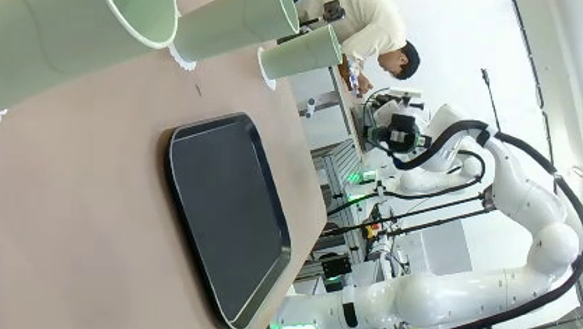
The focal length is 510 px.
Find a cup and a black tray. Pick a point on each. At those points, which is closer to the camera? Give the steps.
Cup: pixel (91, 4), depth ≈ 21.0 cm
Black tray: pixel (218, 170), depth ≈ 68.4 cm
Comparison: 21.0 < 68.4
Closer to the camera: cup
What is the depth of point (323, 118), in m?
2.945
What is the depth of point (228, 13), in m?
0.598
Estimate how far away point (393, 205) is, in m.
3.011
